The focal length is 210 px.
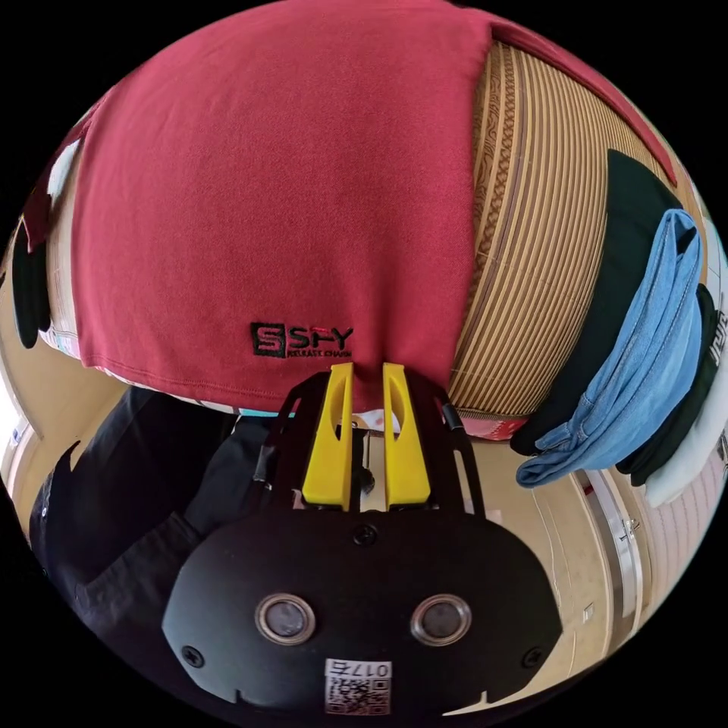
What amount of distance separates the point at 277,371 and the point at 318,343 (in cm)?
4.7

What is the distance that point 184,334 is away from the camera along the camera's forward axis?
0.157 m

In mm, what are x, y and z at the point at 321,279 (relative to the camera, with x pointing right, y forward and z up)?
(-28, 141, 64)

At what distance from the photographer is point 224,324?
0.509ft

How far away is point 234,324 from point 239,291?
0.028 meters

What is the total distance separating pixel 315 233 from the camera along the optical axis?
0.400ft

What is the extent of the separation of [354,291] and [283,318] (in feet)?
0.192

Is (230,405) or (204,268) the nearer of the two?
(204,268)

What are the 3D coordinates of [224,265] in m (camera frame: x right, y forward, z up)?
(-0.103, 0.130, 0.078)

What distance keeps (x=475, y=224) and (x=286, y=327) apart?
0.543 ft

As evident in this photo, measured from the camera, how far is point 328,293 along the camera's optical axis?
147mm

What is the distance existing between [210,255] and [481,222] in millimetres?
203

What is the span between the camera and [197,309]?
14.6 centimetres

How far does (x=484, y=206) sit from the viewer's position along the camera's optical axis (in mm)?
113

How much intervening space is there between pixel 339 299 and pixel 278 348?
0.211ft

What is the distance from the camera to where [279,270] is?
5.34 inches

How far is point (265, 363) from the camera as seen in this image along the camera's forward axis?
0.174m

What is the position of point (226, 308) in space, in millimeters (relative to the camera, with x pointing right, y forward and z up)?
(-109, 148, 50)

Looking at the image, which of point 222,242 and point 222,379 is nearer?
point 222,242

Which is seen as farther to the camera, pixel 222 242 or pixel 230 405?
pixel 230 405

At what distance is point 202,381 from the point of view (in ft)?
0.593
